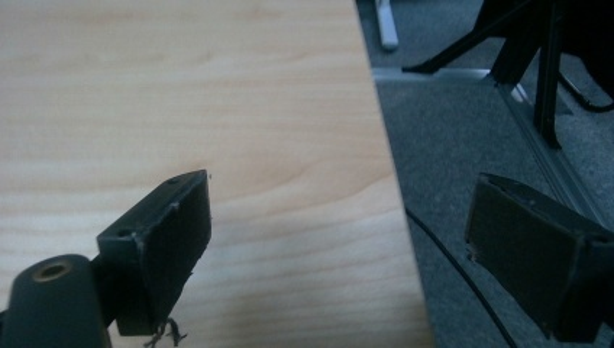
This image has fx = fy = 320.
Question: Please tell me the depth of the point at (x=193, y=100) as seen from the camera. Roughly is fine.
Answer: 7 inches.

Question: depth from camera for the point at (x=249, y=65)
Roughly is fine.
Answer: 8 inches.

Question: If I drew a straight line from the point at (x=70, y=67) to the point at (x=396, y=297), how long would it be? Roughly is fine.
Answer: 10 inches.

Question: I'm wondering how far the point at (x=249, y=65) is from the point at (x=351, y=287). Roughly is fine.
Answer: 6 inches.

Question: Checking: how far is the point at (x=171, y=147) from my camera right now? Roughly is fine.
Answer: 6 inches.

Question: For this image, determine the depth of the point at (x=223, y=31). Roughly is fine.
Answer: 9 inches.

